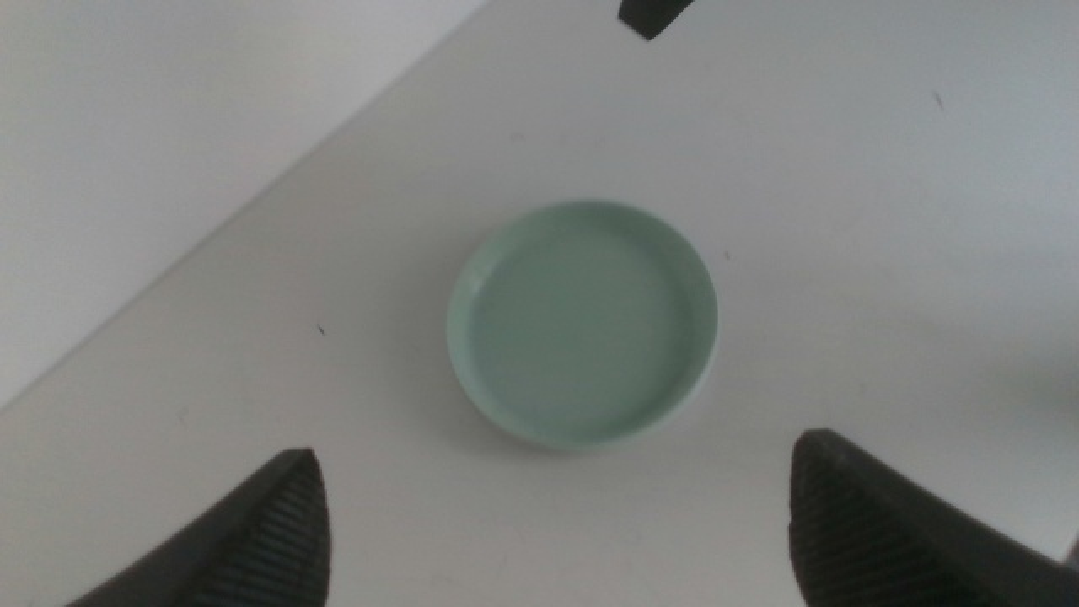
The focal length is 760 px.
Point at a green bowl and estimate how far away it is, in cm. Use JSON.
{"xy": [584, 321], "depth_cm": 55.3}
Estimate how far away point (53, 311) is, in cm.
57.4
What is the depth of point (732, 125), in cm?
63.5
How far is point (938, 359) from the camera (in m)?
0.50
